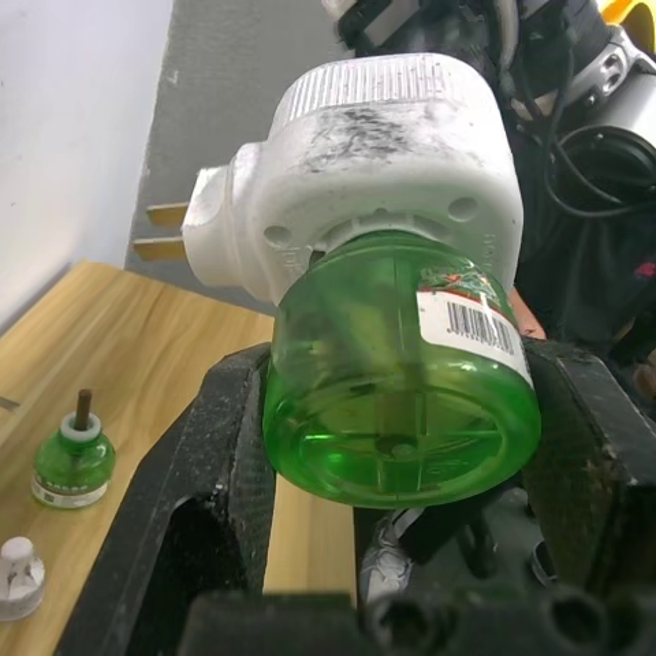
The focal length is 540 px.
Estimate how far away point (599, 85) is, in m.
0.30
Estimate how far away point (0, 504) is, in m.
0.29
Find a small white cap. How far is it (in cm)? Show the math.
Pixel: (12, 578)
Opposite edges: (6, 621), (20, 536)
Apparent size = √((20 − 6)² + (621 − 536)²) = 86 px
Actual size ≈ 4.1 cm
Depth = focal length × actual size ÷ apparent size = 540 × 4.1 ÷ 86 = 25.7 cm
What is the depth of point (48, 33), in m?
0.36
